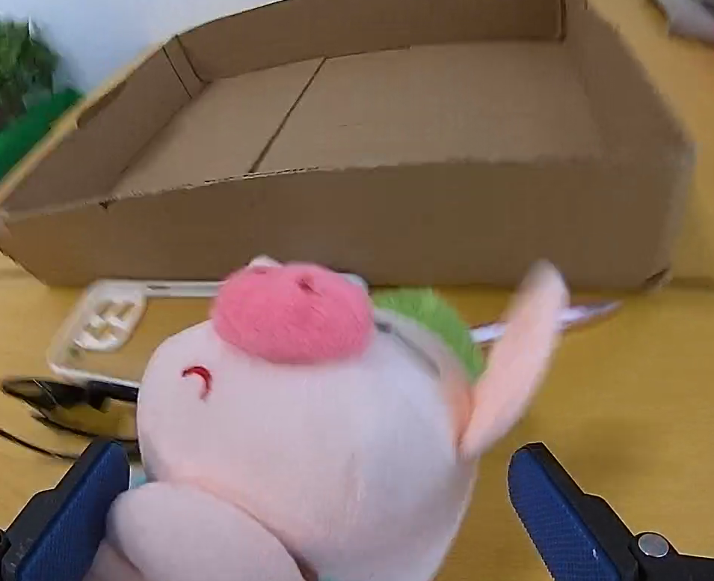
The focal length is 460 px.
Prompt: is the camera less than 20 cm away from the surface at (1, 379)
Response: No.

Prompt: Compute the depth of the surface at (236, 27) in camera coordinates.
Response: Estimated at 45.8 cm.

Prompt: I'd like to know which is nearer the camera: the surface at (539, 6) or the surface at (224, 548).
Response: I'd say the surface at (224, 548).

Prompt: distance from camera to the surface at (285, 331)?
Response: Maybe 10.3 cm.

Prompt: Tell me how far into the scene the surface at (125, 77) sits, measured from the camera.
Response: It's 40.2 cm away.

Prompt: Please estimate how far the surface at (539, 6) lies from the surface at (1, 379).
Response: roughly 58.5 cm

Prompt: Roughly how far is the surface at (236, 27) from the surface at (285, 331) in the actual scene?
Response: The distance is about 48.9 cm.

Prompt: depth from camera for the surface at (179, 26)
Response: Roughly 92.7 cm.

